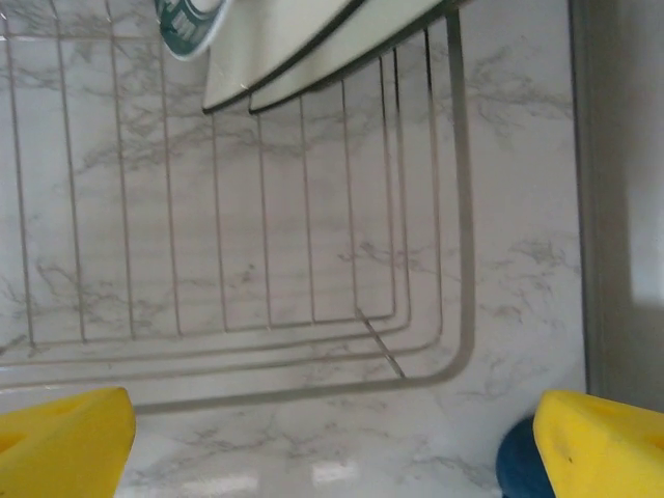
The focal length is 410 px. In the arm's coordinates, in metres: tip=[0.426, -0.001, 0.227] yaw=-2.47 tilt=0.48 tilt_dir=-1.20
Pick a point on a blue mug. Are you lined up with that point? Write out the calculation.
Blue mug: pixel (517, 467)
Where the gripper would land: (291, 308)
Error right in the image ≈ 0.168 m
Error up in the image ≈ -0.120 m
Image right, in the arm's axes = (cos(yaw), sin(yaw)) = (cos(-2.47), sin(-2.47)) = (-0.783, -0.622)
Image up, in the arm's axes = (-sin(yaw), cos(yaw)) = (0.622, -0.783)
Move = error right × image right + error up × image up = 0.168 × (-0.783, -0.622) + (-0.120) × (0.622, -0.783) = (-0.206, -0.011) m
Target = tip + move = (0.426, -0.001) + (-0.206, -0.011) = (0.220, -0.012) m
Distance to move = √((-0.206)² + (-0.011)²) = 0.206 m
Lined up (within 0.02 m)? 0.206 ≥ 0.02, so no
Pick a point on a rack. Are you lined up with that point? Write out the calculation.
Rack: pixel (259, 259)
Where the gripper would land: (291, 308)
Error right in the image ≈ -0.023 m
Error up in the image ≈ 0.036 m
Image right, in the arm's axes = (cos(yaw), sin(yaw)) = (cos(-2.47), sin(-2.47)) = (-0.783, -0.622)
Image up, in the arm's axes = (-sin(yaw), cos(yaw)) = (0.622, -0.783)
Move = error right × image right + error up × image up = -0.023 × (-0.783, -0.622) + 0.036 × (0.622, -0.783) = (0.040, -0.014) m
Target = tip + move = (0.426, -0.001) + (0.040, -0.014) = (0.466, -0.015) m
Distance to move = √(0.040² + (-0.014)²) = 0.042 m
Lined up (within 0.02 m)? 0.042 ≥ 0.02, so no
